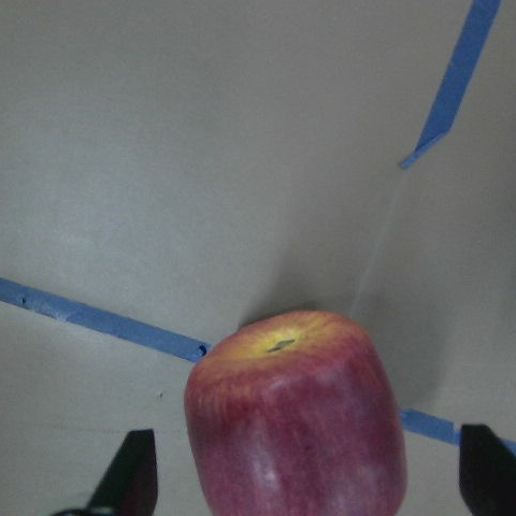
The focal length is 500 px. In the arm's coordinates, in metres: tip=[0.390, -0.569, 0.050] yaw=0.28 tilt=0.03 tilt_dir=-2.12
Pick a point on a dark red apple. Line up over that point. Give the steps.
Dark red apple: pixel (295, 427)
Going straight down, the gripper lands at: (304, 439)
Error right in the image ≈ -0.003 m
Error up in the image ≈ 0.010 m
Image right, in the arm's axes = (cos(yaw), sin(yaw)) = (cos(0.28), sin(0.28)) = (0.961, 0.276)
Image up, in the arm's axes = (-sin(yaw), cos(yaw)) = (-0.276, 0.961)
Move = error right × image right + error up × image up = -0.003 × (0.961, 0.276) + 0.010 × (-0.276, 0.961) = (-0.006, 0.009) m
Goal = tip + move = (0.390, -0.569) + (-0.006, 0.009) = (0.384, -0.560) m
Distance to move = √((-0.006)² + 0.009²) = 0.011 m
Lined up already (within 0.02 m)? 0.011 < 0.02, so yes
